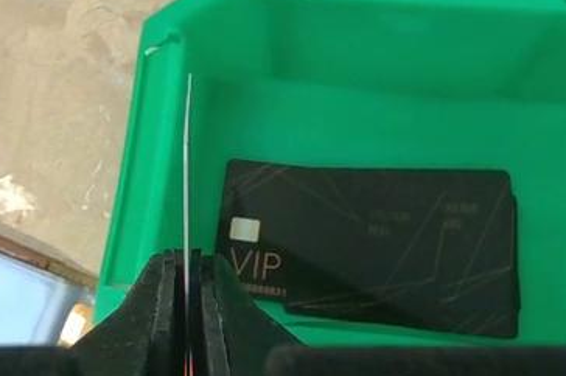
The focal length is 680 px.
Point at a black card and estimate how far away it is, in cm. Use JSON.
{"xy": [375, 243], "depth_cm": 25.9}
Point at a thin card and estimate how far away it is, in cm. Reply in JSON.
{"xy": [187, 173], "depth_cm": 24.0}
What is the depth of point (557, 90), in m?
0.257
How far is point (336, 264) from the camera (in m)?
0.258
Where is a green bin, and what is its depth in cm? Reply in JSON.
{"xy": [461, 33], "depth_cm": 22.6}
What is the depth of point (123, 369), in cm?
8.0
